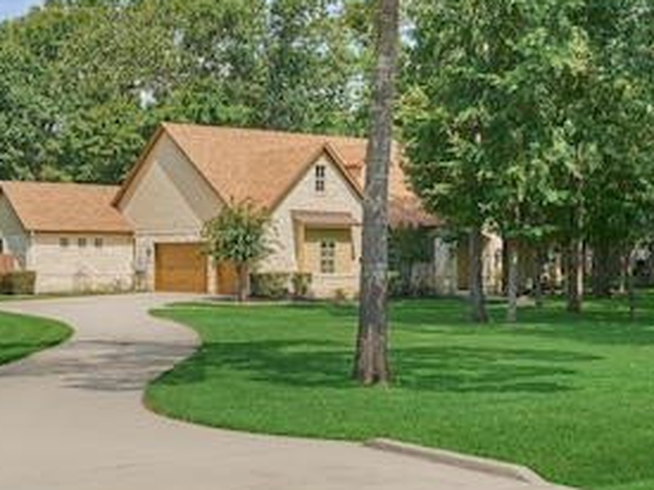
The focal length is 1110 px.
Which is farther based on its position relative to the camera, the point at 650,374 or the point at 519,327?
the point at 519,327

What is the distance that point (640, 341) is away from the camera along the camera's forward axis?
79.6 feet

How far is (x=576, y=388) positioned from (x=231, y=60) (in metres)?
60.0

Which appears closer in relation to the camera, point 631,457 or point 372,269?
point 631,457

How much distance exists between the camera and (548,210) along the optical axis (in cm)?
3448

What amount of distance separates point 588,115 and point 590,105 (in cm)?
28

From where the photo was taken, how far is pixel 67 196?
5207cm

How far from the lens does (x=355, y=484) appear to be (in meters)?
9.11

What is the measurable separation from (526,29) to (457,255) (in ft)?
77.8

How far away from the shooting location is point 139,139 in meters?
65.4

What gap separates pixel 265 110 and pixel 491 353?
53354 mm

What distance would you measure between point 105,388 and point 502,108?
58.5ft

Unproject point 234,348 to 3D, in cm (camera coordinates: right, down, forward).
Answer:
(-185, 207, 2213)

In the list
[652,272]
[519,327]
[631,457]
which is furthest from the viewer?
[652,272]

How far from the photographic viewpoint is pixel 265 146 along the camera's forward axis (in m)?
49.8

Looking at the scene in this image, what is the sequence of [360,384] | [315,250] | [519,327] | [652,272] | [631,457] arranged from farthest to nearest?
[652,272]
[315,250]
[519,327]
[360,384]
[631,457]

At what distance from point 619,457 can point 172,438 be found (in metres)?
4.42

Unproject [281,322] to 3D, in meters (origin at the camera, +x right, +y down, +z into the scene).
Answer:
(-1.25, 2.14, 30.65)

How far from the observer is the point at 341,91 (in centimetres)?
7546

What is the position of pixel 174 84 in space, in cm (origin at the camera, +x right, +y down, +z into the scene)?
(-1011, -1063, 7382)

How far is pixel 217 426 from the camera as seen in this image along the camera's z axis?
40.1 feet

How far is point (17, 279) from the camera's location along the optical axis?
48.3 m

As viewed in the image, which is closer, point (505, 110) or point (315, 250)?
point (505, 110)
